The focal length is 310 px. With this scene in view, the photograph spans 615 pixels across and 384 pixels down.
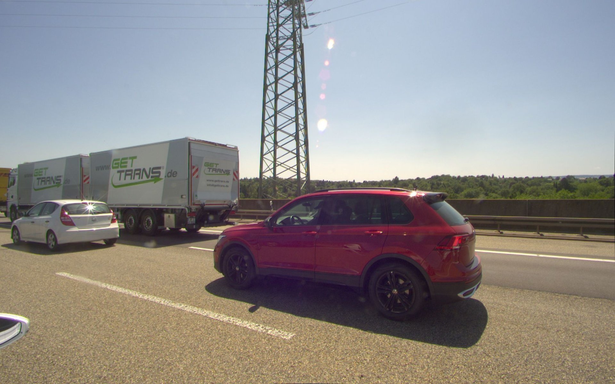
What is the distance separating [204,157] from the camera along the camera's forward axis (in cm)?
1185

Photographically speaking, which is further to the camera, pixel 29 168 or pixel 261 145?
pixel 261 145

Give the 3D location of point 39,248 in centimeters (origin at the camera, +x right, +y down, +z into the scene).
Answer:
(-821, 150, 963)

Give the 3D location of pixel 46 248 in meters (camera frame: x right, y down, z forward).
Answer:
(-8.05, 1.49, 9.68)

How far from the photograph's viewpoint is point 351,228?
4.26 m

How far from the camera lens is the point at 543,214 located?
13.1 meters

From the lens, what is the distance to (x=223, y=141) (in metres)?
12.7

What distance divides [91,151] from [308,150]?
1533 inches

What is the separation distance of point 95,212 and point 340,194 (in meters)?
8.66

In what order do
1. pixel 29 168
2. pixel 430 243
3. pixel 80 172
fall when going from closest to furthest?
pixel 430 243
pixel 80 172
pixel 29 168

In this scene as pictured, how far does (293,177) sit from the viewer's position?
154ft

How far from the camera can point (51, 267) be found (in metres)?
6.96

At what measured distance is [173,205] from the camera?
39.2 ft

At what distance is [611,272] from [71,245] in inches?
569

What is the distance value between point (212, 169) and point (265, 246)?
815cm

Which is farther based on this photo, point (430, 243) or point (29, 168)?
point (29, 168)

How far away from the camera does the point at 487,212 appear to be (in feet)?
46.4

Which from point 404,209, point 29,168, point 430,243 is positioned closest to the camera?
point 430,243

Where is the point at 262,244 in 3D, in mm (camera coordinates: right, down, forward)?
(-710, 705, 4954)

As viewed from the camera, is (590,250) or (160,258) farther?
(590,250)

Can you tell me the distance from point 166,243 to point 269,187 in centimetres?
3712

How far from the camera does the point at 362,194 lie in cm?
445

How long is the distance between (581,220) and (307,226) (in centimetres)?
1211
